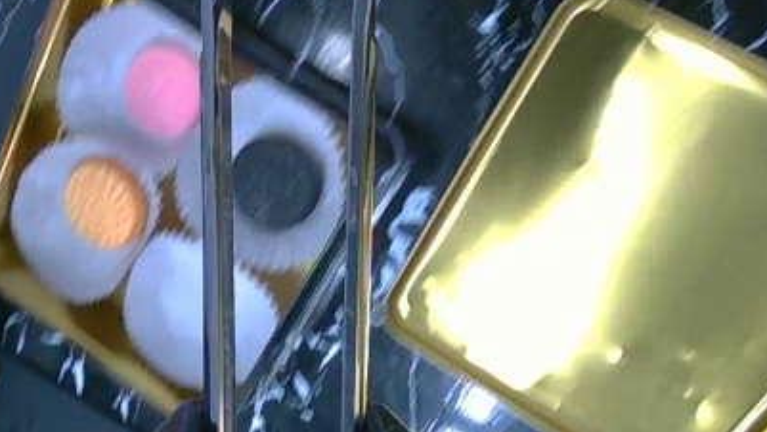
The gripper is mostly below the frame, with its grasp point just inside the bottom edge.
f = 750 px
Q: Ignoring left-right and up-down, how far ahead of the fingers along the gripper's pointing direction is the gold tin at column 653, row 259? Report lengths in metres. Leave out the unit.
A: 0.150
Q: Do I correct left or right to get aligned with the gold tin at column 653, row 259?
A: right
